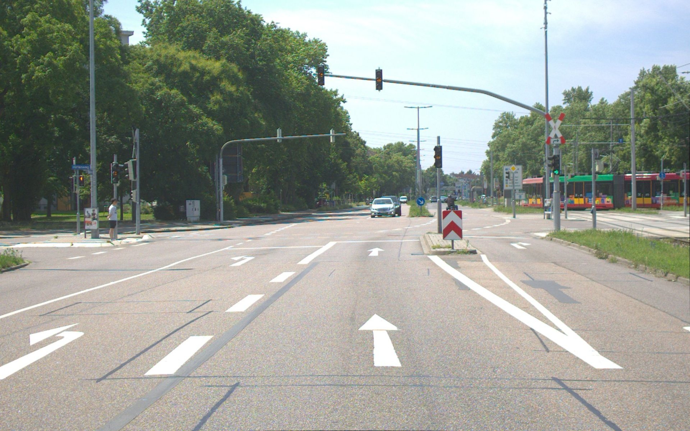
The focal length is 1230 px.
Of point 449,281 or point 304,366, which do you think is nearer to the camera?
point 304,366

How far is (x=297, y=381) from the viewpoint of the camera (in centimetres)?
1031

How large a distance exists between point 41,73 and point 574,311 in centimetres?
5612

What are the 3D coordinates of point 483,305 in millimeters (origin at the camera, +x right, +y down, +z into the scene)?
(2011, 1343, 17628)

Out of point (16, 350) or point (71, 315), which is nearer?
point (16, 350)

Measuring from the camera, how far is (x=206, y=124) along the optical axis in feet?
255

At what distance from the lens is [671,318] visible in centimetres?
1617

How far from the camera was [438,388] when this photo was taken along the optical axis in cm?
988

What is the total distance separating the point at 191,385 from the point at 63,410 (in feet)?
4.67

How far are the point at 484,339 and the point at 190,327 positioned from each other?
12.2 feet

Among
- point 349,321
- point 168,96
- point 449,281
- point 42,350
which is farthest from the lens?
point 168,96

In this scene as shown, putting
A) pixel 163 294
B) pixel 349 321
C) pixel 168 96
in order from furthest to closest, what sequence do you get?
pixel 168 96
pixel 163 294
pixel 349 321

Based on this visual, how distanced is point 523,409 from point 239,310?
852 cm

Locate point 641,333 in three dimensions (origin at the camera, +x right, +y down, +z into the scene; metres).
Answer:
(3.46, 1.41, 14.24)

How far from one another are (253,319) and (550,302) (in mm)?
4880

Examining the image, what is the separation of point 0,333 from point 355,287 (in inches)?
300

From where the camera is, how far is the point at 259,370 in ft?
36.0

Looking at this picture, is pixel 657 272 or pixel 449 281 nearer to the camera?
pixel 449 281

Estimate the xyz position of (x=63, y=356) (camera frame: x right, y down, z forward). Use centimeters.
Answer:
(-281, 146, 1243)

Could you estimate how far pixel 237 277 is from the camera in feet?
80.0

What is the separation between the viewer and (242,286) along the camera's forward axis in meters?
21.8

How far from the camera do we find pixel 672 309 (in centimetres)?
1738

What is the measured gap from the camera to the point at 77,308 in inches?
711
